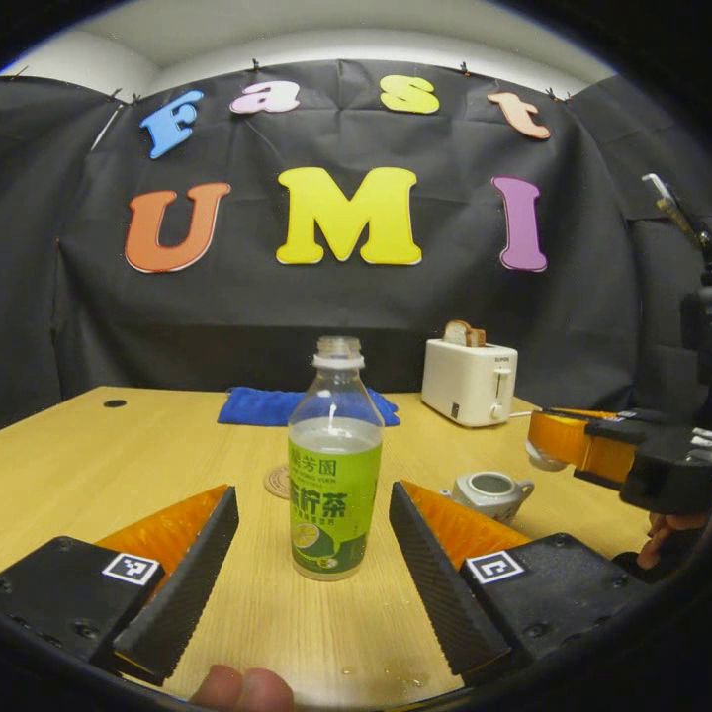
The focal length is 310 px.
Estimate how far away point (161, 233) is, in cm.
67.0
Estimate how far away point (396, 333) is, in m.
0.67
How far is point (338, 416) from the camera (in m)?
0.16
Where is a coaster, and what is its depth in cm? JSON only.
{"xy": [275, 481], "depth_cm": 32.6}
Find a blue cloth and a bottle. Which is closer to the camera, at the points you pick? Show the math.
Blue cloth: pixel (257, 406), depth ≈ 57.2 cm
Bottle: pixel (336, 421), depth ≈ 15.6 cm
Comparison: 15.6 < 57.2
Answer: bottle
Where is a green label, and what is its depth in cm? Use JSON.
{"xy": [332, 478], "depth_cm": 15.1}
